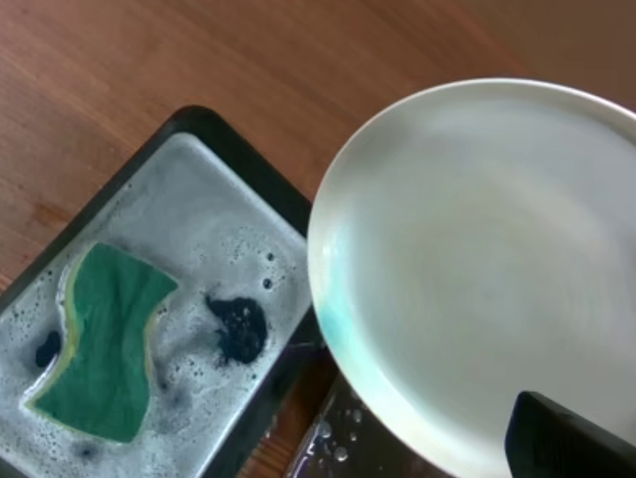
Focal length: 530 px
sideways alignment to the green sponge (cm; use signs: + is right):
-9.3
gripper advance to level with the green sponge (cm):
21.6
hand lateral shift for the soapy dish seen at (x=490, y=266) (cm; use signs: + is right):
10.4
jaw tips to the soapy dish forward along the gripper's pointing direction (cm):
12.5
